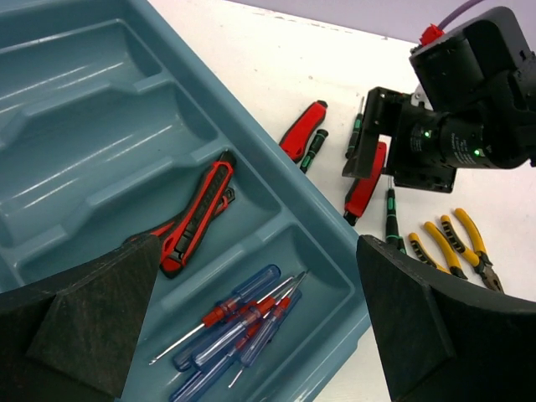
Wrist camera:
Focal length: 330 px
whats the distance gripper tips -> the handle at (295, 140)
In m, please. 0.340 meters.
